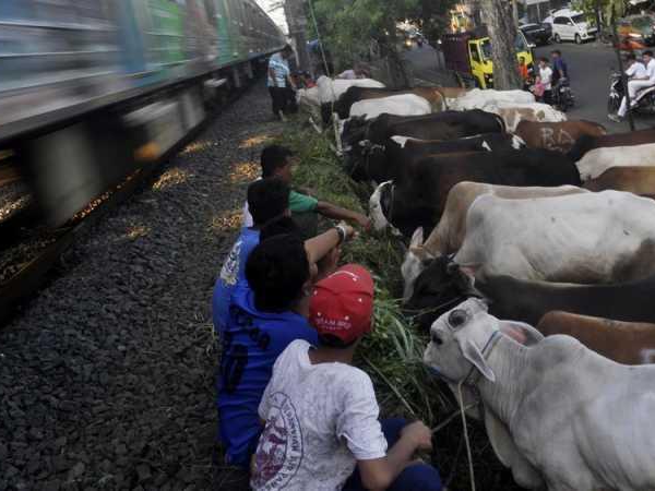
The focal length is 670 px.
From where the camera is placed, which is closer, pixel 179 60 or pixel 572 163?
pixel 572 163

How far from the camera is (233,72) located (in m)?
21.4

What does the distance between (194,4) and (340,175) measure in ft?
22.5

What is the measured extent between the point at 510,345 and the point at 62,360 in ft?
9.07

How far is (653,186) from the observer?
5.79 metres

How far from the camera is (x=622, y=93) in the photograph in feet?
42.3

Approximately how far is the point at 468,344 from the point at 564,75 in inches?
542

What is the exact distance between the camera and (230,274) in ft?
11.3

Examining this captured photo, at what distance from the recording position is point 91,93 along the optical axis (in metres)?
6.84

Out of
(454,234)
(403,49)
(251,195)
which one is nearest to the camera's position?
(251,195)

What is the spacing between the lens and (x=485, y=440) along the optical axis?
3.56 m

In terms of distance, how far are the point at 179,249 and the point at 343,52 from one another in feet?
57.7

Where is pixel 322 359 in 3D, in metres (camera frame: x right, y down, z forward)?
(-0.02, 0.37, 2.18)

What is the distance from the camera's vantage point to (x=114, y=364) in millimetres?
4211

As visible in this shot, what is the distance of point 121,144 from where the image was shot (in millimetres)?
9456

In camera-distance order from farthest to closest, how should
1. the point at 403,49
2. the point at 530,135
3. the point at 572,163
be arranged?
the point at 403,49, the point at 530,135, the point at 572,163

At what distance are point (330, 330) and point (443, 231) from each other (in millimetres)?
3587

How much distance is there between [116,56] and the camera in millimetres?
7959

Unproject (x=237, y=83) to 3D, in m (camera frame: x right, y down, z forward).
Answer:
(-3.03, -5.45, 22.55)

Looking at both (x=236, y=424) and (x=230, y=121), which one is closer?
(x=236, y=424)

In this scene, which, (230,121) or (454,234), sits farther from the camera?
(230,121)

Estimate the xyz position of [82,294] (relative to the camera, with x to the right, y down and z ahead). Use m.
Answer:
(-1.92, 0.38, 5.28)

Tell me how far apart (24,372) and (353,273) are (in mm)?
2846
